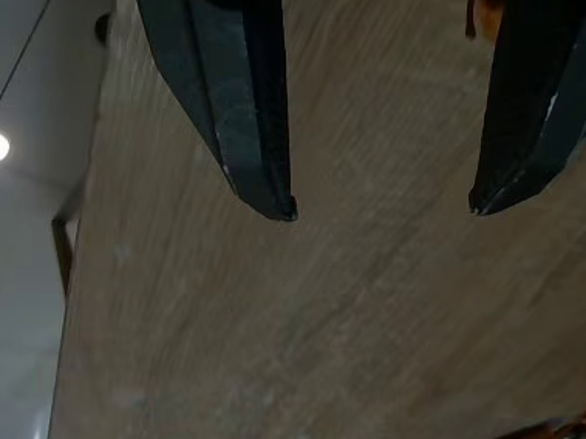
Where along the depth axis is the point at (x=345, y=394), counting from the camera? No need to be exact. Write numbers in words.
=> Forty-two centimetres.
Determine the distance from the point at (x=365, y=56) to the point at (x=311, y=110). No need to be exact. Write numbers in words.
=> Three centimetres.
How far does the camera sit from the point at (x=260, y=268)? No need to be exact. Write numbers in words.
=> Twenty-nine centimetres.
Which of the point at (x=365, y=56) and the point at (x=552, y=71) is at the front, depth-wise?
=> The point at (x=552, y=71).
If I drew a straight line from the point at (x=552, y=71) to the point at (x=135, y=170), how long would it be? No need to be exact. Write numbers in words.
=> Eighteen centimetres.
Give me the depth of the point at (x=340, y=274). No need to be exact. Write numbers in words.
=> Thirty centimetres.
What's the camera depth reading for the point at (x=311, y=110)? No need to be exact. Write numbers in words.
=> Twenty-two centimetres.
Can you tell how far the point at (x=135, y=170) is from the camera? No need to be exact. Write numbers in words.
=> Twenty-three centimetres.
